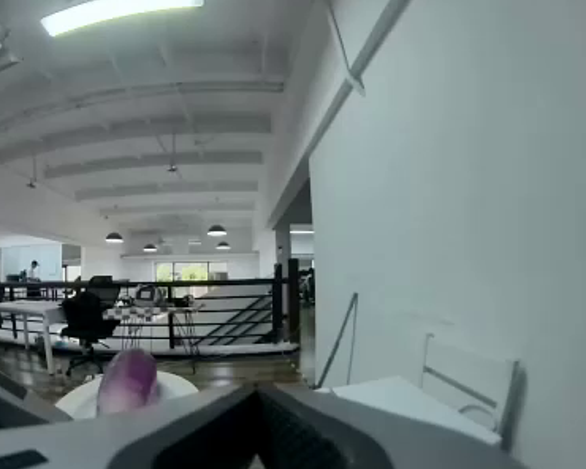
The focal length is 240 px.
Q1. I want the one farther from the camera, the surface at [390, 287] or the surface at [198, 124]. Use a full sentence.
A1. Depth comparison of the surface at [390, 287] and the surface at [198, 124]: the farther is the surface at [198, 124].

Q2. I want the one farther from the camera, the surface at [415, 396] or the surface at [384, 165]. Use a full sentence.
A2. Depth comparison of the surface at [415, 396] and the surface at [384, 165]: the farther is the surface at [384, 165].

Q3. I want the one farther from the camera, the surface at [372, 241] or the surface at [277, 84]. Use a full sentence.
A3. Depth comparison of the surface at [372, 241] and the surface at [277, 84]: the farther is the surface at [277, 84].

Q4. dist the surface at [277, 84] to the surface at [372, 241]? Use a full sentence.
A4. The actual distance between the surface at [277, 84] and the surface at [372, 241] is close to 257.9 centimetres.

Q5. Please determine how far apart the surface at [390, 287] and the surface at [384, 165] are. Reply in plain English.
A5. Straight-line distance, the surface at [390, 287] to the surface at [384, 165]: 54.3 centimetres.

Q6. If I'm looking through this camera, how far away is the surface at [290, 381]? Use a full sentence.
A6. The photo places the surface at [290, 381] at a depth of 203.9 centimetres.

